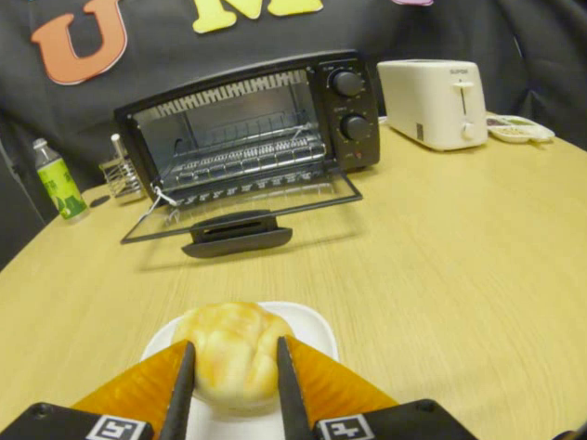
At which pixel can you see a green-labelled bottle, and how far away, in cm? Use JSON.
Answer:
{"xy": [59, 181], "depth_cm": 44.8}

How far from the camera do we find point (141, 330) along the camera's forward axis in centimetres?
22.3

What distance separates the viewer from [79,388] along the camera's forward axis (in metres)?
0.159

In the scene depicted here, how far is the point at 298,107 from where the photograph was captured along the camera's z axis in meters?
0.522

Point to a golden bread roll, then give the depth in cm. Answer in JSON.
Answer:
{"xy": [233, 355], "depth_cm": 12.3}

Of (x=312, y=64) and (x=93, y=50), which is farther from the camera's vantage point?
(x=93, y=50)

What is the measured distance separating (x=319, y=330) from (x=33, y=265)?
1.612 ft

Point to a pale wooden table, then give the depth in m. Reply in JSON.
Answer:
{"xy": [470, 257], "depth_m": 0.226}

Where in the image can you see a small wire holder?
[119, 175]

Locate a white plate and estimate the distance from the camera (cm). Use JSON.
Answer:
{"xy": [317, 331], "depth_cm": 19.4}

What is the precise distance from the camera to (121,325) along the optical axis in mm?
231

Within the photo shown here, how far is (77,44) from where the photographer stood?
52.8 cm

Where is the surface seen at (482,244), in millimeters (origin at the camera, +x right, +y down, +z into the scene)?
(173, 22, 235)

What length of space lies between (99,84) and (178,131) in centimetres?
36.9

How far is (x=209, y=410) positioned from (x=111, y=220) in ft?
1.457

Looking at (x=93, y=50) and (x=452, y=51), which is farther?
(x=452, y=51)

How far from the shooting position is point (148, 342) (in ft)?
0.681

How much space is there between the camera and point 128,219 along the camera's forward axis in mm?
457

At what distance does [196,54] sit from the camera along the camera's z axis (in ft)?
2.003

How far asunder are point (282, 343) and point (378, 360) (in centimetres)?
7.2

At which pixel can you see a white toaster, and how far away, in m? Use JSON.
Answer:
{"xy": [433, 104], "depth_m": 0.388}

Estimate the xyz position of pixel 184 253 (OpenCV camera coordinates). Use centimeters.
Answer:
(-12.4, 4.5, 33.1)

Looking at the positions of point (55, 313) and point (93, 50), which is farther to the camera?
point (93, 50)
